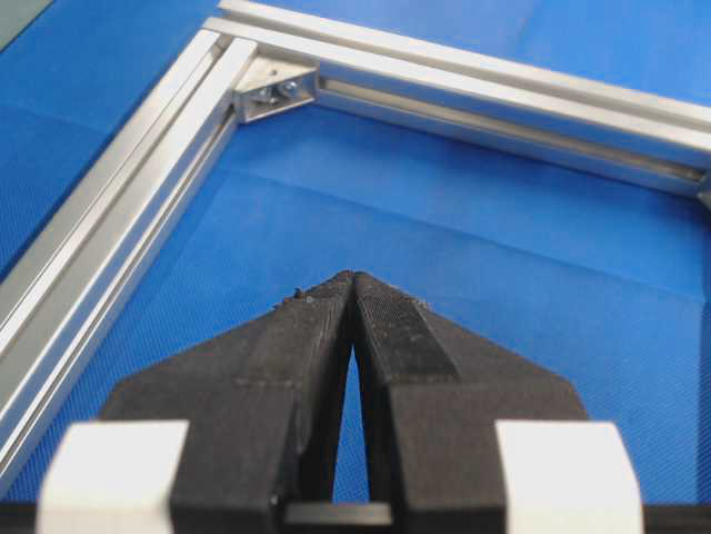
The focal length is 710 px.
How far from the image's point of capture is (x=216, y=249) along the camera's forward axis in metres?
0.271

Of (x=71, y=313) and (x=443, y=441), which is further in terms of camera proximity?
(x=71, y=313)

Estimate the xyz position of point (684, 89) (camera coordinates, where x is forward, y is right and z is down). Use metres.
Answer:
(0.348, 0.169, -0.085)

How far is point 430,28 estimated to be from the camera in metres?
0.371

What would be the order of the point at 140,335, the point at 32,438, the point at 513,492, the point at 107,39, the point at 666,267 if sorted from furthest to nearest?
1. the point at 107,39
2. the point at 666,267
3. the point at 140,335
4. the point at 32,438
5. the point at 513,492

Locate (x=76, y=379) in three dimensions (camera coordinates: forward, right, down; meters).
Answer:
(0.232, -0.088, 0.039)

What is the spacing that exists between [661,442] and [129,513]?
0.213m

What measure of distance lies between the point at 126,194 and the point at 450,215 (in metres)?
0.127

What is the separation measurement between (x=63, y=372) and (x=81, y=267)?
34 mm

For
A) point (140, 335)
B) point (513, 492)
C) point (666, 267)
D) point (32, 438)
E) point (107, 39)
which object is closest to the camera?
point (513, 492)

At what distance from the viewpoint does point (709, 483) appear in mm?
222

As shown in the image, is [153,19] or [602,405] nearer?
[602,405]

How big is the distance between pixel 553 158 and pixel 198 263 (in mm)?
156

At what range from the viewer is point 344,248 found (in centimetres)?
27.5

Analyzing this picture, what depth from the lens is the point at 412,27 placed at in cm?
37.0

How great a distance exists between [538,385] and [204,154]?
234mm

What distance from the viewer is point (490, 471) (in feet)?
0.209

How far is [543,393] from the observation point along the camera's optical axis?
0.073m

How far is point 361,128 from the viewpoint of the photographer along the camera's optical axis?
31.8cm

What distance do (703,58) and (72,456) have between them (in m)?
0.389

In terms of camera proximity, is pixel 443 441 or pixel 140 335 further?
pixel 140 335

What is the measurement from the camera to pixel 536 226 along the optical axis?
0.941ft

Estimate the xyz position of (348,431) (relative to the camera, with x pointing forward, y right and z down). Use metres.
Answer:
(0.228, 0.002, 0.054)
